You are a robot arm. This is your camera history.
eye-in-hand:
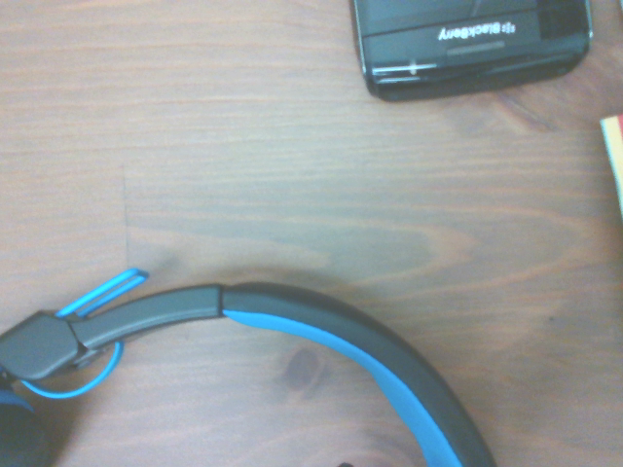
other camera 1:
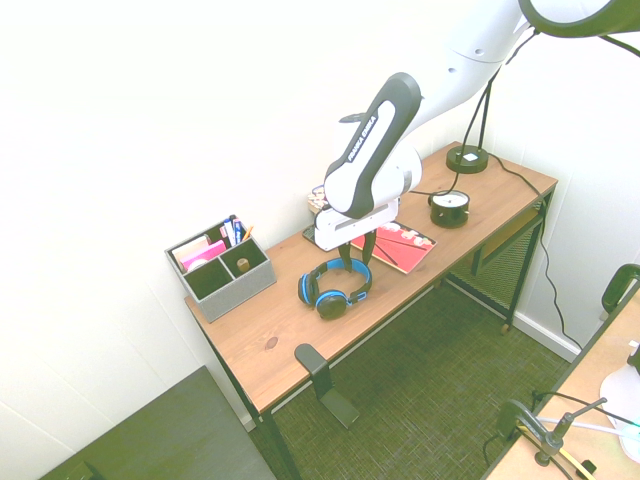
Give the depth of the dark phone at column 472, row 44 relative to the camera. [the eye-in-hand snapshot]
0.152 meters

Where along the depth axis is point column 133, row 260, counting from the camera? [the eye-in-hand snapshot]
0.173 meters

